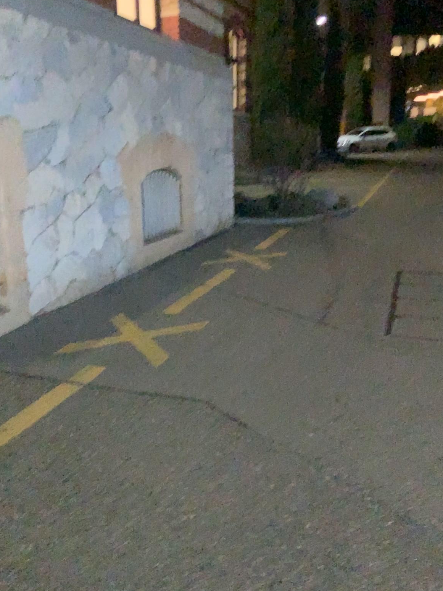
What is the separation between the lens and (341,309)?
16.4 feet

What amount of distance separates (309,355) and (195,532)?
6.58ft

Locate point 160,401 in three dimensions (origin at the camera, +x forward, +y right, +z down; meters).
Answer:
(3.47, -0.35, 0.61)

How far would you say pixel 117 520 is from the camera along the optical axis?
2389mm

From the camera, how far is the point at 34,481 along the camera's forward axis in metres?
2.65

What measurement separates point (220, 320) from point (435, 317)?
1688mm

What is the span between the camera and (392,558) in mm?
2192

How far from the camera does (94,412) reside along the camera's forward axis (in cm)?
332

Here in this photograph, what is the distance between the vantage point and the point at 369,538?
2301 millimetres

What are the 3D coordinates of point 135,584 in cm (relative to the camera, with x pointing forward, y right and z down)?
(205, -29, 98)

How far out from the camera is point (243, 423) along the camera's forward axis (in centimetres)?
320

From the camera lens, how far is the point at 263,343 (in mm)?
4332

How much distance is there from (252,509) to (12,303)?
2.91 metres

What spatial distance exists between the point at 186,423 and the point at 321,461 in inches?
29.7

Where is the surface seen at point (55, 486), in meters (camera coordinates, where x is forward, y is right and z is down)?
(2.61, -0.73, 0.83)

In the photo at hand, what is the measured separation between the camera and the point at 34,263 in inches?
192
